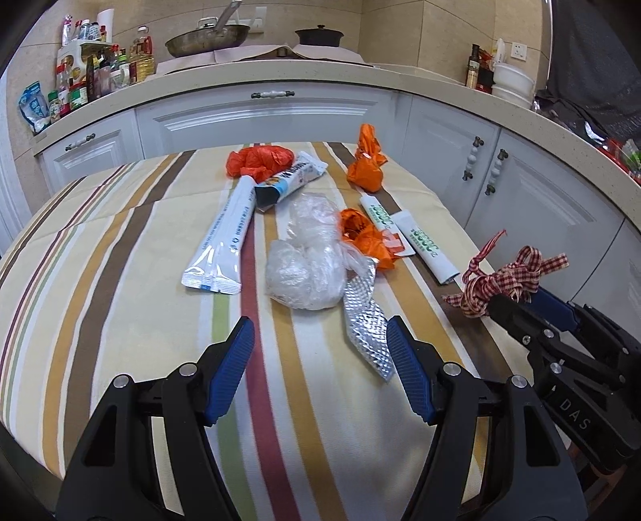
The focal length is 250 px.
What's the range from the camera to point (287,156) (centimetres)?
27.4 cm
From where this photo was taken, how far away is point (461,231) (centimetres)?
24.2 cm
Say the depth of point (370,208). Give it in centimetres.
24.3 cm
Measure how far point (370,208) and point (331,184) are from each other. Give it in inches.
3.0 in
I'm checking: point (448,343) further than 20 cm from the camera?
no
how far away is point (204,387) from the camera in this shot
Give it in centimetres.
6.8 cm
